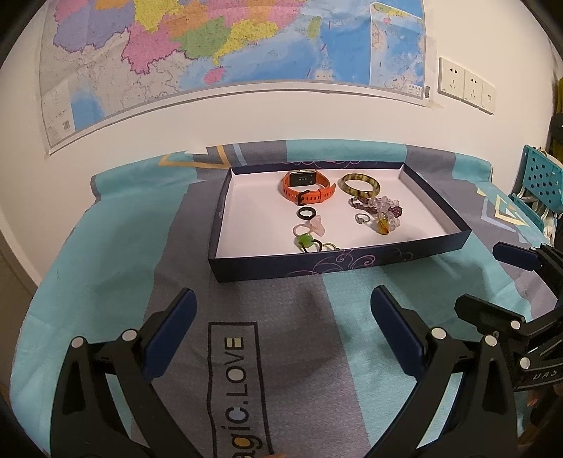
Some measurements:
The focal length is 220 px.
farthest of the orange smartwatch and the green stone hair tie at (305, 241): orange smartwatch
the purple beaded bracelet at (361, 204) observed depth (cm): 28.1
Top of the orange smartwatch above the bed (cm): 2.2
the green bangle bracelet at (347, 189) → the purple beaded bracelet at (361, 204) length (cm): 3.1
